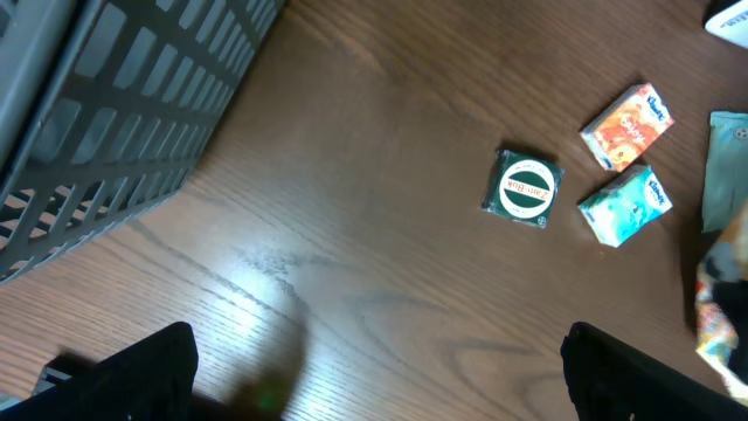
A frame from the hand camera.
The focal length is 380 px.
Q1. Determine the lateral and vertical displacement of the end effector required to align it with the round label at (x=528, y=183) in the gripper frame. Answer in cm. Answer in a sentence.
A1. The alignment correction needed for the round label at (x=528, y=183) in the end effector's frame is 14.6 cm to the right and 6.3 cm down.

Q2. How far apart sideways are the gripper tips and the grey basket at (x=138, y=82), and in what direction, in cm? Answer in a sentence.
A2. I need to move sideways to line up with the grey basket at (x=138, y=82), and the move is 10.8 cm to the left.

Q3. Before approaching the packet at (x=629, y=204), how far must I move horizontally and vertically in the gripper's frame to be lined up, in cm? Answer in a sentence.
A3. In the end effector's frame, pointing the fingers straight at the packet at (x=629, y=204) calls for a shift of 24.6 cm to the right and 8.3 cm down.

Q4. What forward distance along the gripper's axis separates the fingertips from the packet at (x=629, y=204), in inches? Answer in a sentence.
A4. To be level with the packet at (x=629, y=204), the gripper must still advance 10.4 in.

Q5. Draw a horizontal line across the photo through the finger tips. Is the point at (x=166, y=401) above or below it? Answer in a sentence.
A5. In the photo, the point at (x=166, y=401) is below the finger tips.

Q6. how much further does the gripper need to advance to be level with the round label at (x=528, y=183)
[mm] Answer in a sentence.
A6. For the fingertips to be even with the round label at (x=528, y=183), the arm must advance 267 mm.

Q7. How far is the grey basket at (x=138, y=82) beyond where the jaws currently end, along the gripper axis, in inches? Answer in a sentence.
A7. Looking down the gripper's axis, the fingertips are behind the grey basket at (x=138, y=82) by 4.3 in.

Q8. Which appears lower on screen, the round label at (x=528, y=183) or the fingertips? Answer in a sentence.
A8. The fingertips are lower in the image.

